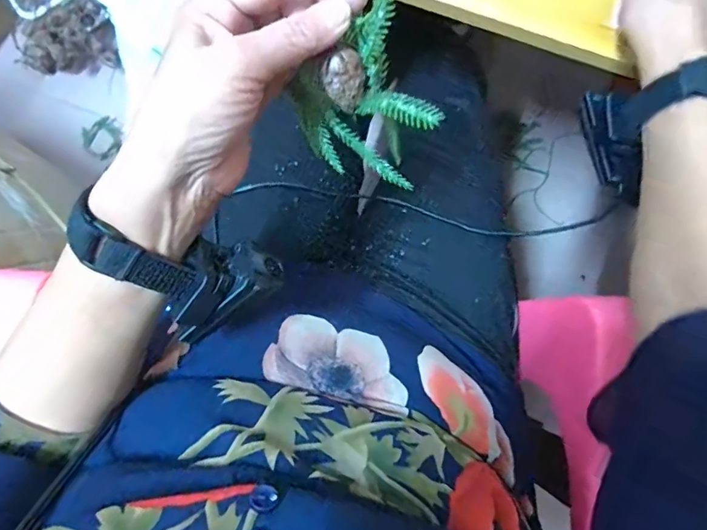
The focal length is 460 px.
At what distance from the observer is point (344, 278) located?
41.5cm

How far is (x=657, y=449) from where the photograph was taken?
0.790 feet

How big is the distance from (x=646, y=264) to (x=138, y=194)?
0.29 m

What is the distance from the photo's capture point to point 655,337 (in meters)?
0.26

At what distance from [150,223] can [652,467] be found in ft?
0.91

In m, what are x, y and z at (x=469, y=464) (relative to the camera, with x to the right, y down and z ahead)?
(0.066, 0.115, 0.268)

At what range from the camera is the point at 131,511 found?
187mm

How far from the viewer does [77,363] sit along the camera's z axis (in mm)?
241

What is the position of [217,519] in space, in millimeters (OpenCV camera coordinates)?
(-55, 102, 185)

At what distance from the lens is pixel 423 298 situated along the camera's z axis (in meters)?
0.42

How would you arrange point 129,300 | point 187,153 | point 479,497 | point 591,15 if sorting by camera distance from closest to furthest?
point 187,153, point 129,300, point 479,497, point 591,15

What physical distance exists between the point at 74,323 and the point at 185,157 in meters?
0.11

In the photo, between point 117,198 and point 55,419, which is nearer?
point 117,198

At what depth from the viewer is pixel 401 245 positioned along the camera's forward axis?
43.1 cm

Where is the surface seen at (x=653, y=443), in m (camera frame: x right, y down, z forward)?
(0.155, 0.092, 0.243)

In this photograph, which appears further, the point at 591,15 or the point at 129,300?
the point at 591,15

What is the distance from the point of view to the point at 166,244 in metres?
0.22

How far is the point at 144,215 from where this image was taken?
207mm

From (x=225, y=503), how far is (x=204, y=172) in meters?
0.14

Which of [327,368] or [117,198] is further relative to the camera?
[327,368]

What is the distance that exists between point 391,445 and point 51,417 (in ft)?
0.61

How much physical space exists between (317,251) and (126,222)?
0.750 feet

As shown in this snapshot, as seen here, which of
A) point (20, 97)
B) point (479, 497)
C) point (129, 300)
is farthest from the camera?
point (20, 97)
